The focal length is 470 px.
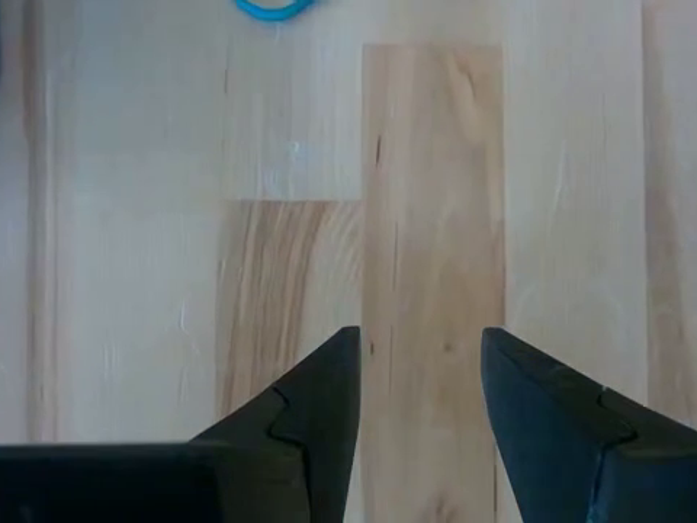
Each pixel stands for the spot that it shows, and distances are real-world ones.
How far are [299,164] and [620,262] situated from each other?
10.3 cm

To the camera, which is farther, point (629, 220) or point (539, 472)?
point (629, 220)

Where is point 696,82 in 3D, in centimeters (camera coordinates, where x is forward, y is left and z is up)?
(14.0, -11.0, 5.7)

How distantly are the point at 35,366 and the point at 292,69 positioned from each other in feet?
0.387

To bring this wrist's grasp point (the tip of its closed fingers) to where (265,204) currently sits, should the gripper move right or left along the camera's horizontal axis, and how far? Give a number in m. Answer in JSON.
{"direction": "left", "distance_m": 0.043}

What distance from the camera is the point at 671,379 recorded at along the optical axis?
0.450 ft

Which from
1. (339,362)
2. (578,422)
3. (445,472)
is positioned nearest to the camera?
(578,422)

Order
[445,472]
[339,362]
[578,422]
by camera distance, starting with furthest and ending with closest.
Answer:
[445,472] > [339,362] > [578,422]

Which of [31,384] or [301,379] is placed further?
[31,384]

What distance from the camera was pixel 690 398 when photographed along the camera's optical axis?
13.7cm

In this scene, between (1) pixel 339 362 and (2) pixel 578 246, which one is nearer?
(1) pixel 339 362

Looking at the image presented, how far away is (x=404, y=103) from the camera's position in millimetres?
144

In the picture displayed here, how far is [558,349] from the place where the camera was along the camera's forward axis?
13.9 cm

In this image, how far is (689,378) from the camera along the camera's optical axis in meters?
0.137

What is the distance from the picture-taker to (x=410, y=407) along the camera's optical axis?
0.140 m

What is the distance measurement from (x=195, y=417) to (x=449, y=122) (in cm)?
11.7

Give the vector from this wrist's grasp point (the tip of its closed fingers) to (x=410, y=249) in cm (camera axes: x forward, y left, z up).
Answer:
(3.3, -0.1, 2.4)

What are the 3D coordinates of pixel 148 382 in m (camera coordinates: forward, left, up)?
(0.143, 0.059, -0.036)

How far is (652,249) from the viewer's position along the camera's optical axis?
0.456 ft

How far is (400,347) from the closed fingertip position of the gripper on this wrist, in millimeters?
33

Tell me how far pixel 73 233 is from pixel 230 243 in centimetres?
4.7

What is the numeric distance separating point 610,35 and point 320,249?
11.3cm

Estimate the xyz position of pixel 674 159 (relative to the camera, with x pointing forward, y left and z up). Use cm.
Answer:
(14.0, -10.2, 3.2)

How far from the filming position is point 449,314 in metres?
0.141

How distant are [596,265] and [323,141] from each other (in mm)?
92

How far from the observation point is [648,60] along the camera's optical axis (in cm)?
14.1

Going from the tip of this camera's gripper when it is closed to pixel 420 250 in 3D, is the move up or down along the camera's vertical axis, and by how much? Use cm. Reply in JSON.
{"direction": "up", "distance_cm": 2.3}
